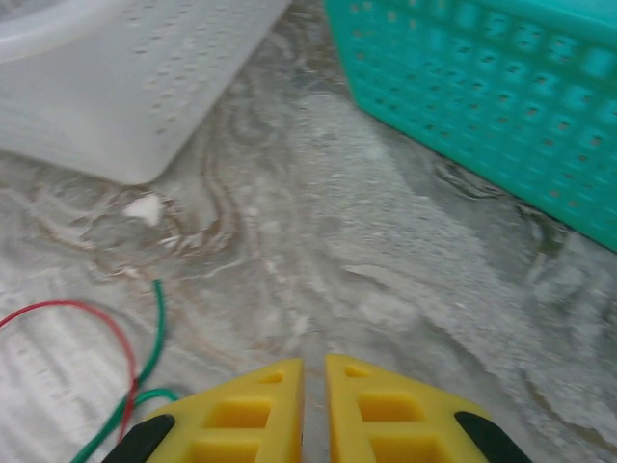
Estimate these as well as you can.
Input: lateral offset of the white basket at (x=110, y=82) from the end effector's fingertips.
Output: Best guess: 0.069 metres left.
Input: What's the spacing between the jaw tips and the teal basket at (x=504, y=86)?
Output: Estimated at 0.116 metres.
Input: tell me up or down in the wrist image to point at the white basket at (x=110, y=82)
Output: It's up.
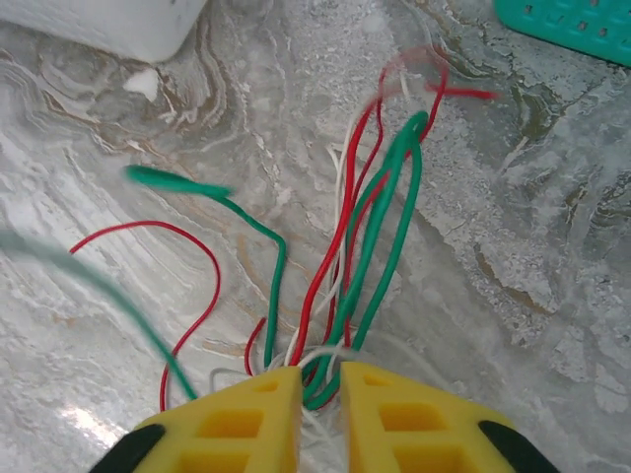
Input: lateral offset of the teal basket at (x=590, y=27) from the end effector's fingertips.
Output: Best guess: 0.115 metres right.
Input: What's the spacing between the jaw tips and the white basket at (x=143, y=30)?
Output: Estimated at 0.177 metres.
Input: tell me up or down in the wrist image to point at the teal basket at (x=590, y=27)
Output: It's up.
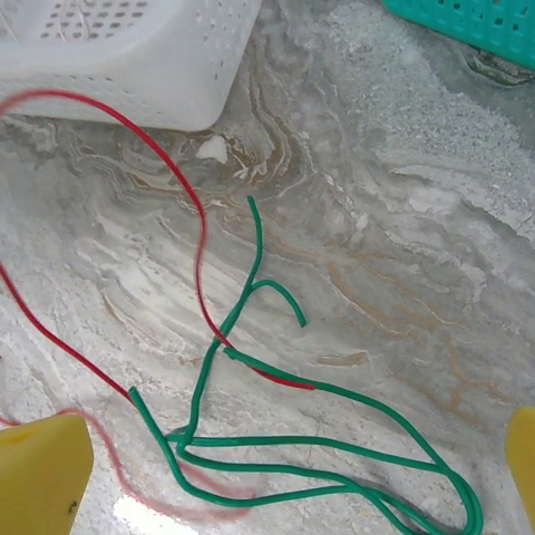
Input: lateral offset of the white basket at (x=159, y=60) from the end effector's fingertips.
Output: Best guess: 0.054 metres left.
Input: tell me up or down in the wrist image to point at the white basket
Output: It's up.
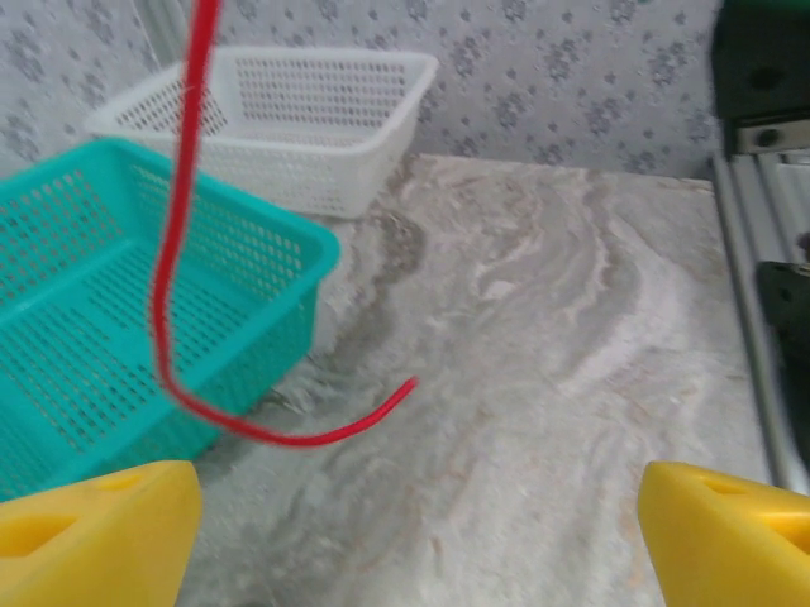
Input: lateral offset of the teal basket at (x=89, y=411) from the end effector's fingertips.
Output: Best guess: 0.260 metres left.
